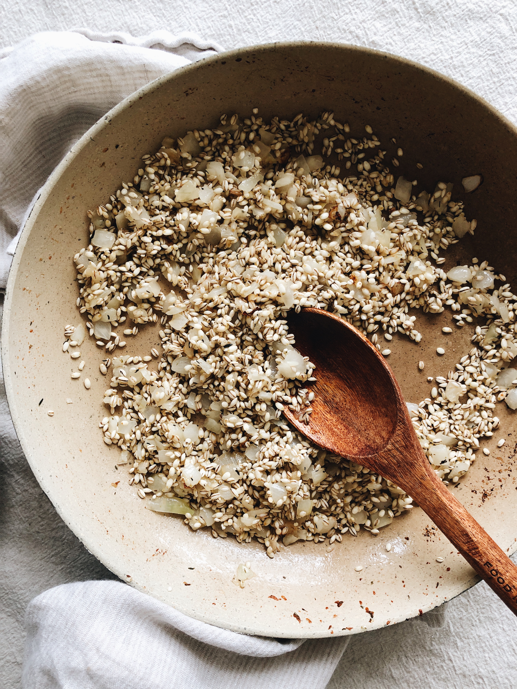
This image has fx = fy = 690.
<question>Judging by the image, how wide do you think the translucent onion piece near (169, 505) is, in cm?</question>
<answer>0.7 cm</answer>
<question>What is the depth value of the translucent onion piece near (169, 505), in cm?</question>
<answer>33.4 cm</answer>
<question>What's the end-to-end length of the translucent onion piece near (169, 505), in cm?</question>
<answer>2.3 cm</answer>
